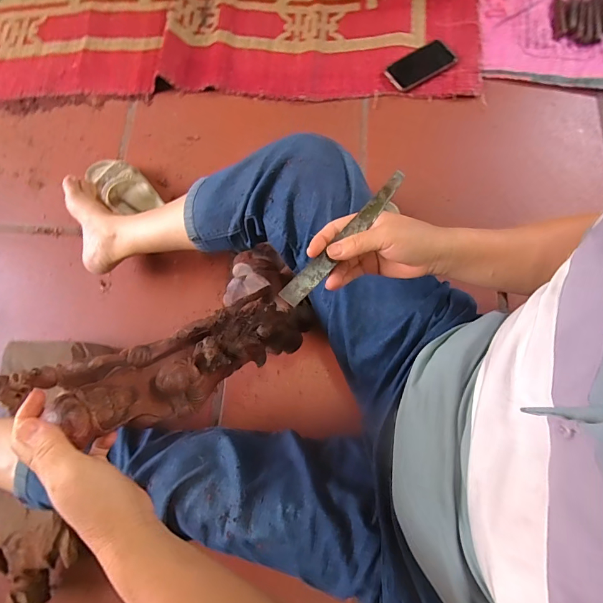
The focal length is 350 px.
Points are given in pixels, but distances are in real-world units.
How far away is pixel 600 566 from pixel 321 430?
469mm

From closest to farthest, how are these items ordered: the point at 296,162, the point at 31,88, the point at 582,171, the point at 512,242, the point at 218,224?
1. the point at 512,242
2. the point at 296,162
3. the point at 218,224
4. the point at 582,171
5. the point at 31,88

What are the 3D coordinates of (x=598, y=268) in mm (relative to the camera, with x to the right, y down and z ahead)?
(196, -22, 230)

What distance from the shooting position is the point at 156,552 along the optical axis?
25.1 centimetres

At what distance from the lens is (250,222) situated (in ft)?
1.586

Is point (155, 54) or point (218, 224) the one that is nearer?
point (218, 224)

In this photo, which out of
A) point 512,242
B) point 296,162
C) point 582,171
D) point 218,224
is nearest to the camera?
point 512,242

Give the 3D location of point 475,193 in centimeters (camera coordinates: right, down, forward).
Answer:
(35.2, -21.8, 70.5)

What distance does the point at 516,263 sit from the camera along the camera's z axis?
34.8 cm

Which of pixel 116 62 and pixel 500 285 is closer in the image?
pixel 500 285

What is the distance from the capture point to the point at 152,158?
733 mm

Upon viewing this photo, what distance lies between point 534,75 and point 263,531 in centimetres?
99.3

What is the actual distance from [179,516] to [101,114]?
79.7 cm

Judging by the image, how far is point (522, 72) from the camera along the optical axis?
0.755m

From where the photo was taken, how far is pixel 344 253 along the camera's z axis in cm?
33.5

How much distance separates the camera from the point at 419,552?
336 millimetres

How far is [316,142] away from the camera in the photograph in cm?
44.0

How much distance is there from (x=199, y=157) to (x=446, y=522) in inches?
29.25

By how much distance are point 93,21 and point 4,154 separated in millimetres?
379

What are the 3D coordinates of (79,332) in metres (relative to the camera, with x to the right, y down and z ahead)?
(-0.410, 0.058, 0.644)

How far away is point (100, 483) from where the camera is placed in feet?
0.816

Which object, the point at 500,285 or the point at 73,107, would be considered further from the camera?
the point at 73,107

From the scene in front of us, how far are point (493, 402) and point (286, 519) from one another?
271 mm
